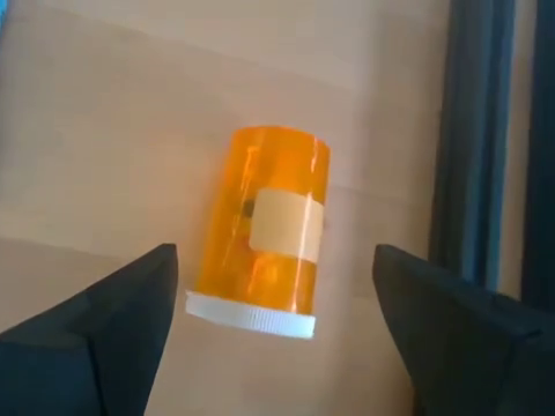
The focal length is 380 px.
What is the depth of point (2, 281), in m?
0.140
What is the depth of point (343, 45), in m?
0.189
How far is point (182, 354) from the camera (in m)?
0.153
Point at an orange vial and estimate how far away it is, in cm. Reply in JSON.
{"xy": [261, 229], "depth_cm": 13.2}
